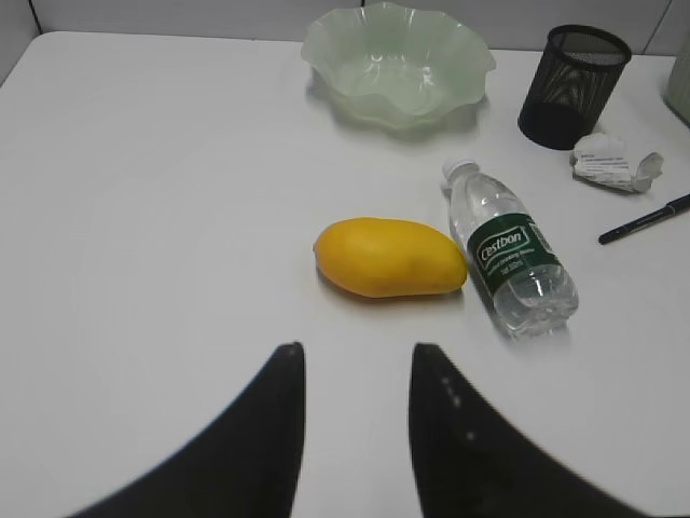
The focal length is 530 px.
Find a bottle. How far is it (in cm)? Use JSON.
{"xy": [533, 291], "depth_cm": 39.2}
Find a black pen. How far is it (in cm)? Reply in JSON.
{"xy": [674, 207], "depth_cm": 51.5}
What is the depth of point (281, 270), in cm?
44.1
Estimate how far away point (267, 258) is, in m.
0.448
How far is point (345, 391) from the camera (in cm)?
37.5
